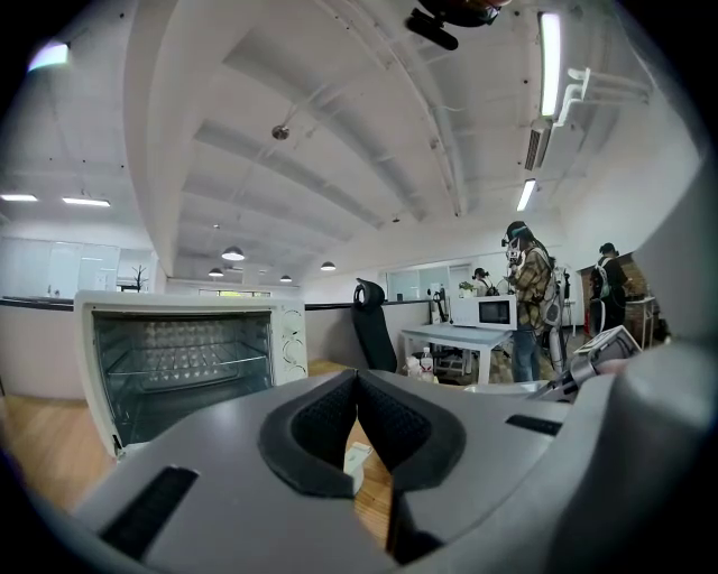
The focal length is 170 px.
A string stretched from point column 439, row 238 to point column 438, row 314 would measure 3.39 m.
Point column 424, row 312 lies at roughly 2.29 m from the camera.
Point column 233, row 213 sits deeper in the scene than point column 438, row 314, by 1.26 m.
Along the camera's viewing axis, point column 201, row 238 is 3.97 m out.
